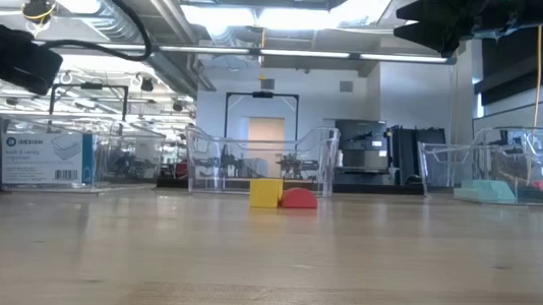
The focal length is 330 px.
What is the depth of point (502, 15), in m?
0.43
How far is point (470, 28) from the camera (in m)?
0.45
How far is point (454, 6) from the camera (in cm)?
40.7
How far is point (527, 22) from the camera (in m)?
0.43
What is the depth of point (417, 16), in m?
0.44
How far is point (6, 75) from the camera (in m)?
0.32
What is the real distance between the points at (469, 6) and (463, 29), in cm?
10.3
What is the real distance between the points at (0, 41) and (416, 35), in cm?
49.4
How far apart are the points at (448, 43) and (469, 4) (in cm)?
17.1
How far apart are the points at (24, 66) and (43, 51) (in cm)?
2.2
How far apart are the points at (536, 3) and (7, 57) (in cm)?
57.9
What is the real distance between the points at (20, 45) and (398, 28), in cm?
46.2
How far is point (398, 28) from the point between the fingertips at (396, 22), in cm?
2.6
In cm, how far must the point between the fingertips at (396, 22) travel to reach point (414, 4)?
4.2
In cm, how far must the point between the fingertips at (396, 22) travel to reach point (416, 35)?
4.3
